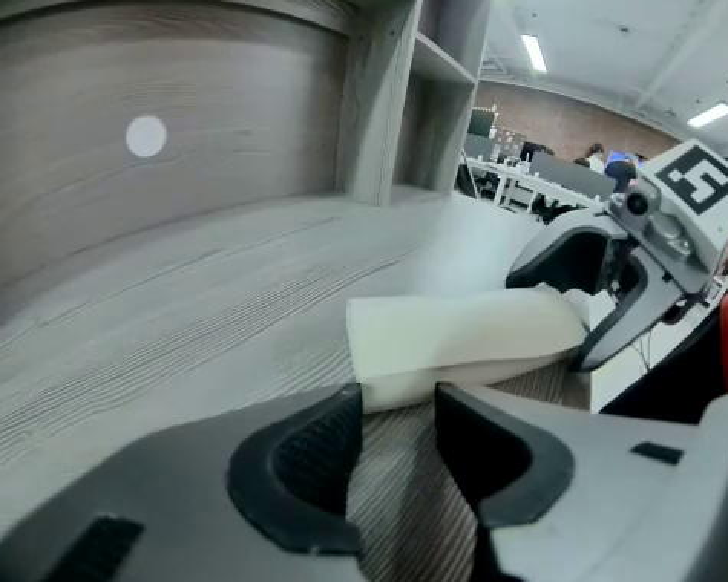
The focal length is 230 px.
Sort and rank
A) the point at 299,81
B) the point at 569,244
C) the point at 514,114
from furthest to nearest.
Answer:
the point at 514,114, the point at 299,81, the point at 569,244

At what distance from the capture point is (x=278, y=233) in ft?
0.850

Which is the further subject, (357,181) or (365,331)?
(357,181)

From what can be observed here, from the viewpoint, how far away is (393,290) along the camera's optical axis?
0.634 ft

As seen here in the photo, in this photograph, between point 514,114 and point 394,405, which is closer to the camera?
point 394,405

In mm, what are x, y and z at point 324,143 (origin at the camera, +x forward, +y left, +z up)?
(363, 77, 261)

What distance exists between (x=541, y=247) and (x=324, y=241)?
214 mm

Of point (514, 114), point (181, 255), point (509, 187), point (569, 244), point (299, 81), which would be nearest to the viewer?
point (569, 244)

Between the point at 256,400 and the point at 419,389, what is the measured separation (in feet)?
0.273

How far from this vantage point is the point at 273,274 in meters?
0.196

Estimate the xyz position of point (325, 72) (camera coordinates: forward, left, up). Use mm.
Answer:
(280, 74, 349)

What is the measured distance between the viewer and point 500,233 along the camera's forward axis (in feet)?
1.094

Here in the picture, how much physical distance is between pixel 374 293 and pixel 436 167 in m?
0.478

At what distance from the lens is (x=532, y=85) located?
96.90 inches

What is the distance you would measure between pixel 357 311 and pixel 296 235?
16.7 cm

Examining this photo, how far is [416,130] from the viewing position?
0.486 meters

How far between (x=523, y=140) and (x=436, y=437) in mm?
2689

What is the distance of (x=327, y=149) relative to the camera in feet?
1.226

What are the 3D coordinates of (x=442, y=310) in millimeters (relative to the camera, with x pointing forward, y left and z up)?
(130, -45, -12)

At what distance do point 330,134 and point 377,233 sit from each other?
23.5 cm

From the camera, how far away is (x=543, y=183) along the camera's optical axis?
1.373m

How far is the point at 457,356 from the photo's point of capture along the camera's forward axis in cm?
11.6

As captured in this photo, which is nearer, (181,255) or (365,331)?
(365,331)
